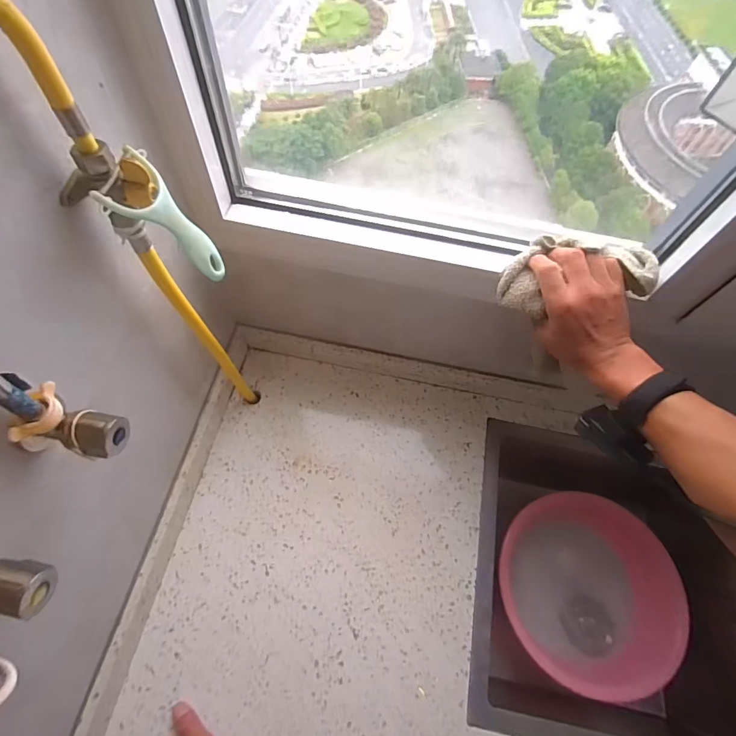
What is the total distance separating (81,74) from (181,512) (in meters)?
0.528

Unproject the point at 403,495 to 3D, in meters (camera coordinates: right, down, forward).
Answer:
(0.056, 0.201, 0.662)

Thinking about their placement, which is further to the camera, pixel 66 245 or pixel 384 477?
pixel 384 477

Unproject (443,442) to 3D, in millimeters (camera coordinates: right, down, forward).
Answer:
(128, 126, 710)

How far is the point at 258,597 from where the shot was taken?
0.580m

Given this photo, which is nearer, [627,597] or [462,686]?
[462,686]

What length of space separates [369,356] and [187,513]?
37.5 centimetres

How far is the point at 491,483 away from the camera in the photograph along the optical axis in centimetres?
67.9

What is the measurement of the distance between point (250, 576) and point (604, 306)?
0.569m

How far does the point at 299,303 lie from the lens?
0.680 meters

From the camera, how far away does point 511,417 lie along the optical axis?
0.743 m

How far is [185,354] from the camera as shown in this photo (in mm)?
578

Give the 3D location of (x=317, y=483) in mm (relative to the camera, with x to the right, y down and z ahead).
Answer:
(-80, 182, 661)

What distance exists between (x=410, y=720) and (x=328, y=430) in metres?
0.400

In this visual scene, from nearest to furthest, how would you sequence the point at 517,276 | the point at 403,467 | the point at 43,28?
1. the point at 43,28
2. the point at 517,276
3. the point at 403,467

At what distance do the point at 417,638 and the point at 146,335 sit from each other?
0.523m

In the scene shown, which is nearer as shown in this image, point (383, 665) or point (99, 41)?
point (99, 41)

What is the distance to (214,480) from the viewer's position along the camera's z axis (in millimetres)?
651

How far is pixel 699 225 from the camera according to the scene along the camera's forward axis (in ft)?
1.436

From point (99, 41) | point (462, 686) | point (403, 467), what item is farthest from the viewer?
point (403, 467)

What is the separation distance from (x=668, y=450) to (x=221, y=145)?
556 mm

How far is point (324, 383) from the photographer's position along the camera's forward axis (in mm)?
744

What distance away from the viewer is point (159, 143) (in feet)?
1.405
